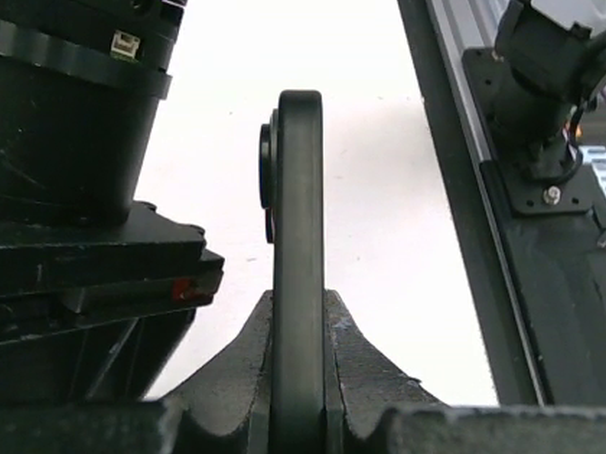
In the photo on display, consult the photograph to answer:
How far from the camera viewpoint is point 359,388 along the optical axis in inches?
3.27

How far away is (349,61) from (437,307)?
26.8cm

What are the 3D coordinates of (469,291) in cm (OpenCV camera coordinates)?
(12.9, 5.0, 43.5)

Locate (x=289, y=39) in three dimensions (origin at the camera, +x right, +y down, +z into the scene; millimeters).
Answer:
(-14, -189, 575)

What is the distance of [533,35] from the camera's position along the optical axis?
41.5 cm

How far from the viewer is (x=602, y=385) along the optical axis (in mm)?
396

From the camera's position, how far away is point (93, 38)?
11.3 centimetres

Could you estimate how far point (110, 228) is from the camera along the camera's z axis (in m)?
0.13

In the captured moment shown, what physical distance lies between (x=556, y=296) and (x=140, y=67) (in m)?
0.40

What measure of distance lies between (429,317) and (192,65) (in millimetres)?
327

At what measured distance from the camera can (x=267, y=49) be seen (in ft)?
1.86

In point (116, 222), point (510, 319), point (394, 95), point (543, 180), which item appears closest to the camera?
point (116, 222)

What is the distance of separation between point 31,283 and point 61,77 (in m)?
0.04

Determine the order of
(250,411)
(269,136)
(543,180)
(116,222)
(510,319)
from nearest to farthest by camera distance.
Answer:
(250,411)
(269,136)
(116,222)
(510,319)
(543,180)

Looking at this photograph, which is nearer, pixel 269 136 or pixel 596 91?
pixel 269 136

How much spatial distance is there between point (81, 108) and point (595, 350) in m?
0.41

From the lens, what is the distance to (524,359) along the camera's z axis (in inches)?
16.10

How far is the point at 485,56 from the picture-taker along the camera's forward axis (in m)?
0.56

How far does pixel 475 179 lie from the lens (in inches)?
19.57

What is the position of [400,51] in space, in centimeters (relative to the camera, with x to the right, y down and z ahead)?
(9.8, -17.7, 57.2)

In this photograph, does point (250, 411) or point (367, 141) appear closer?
point (250, 411)

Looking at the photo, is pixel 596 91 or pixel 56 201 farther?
pixel 596 91

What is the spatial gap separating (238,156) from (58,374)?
0.37 metres
